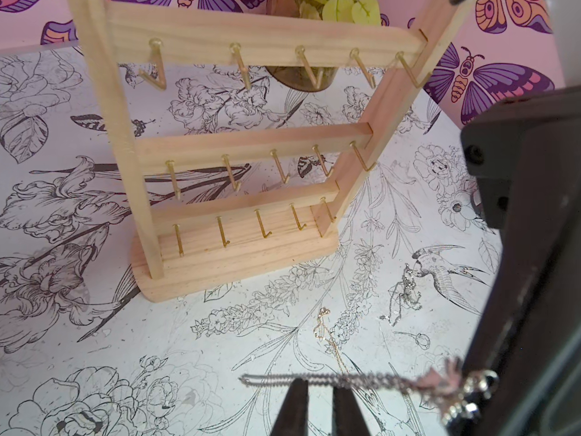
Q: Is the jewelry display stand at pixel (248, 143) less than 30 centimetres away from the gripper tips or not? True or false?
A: True
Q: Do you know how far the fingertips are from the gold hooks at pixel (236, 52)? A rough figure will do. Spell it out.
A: Seventeen centimetres
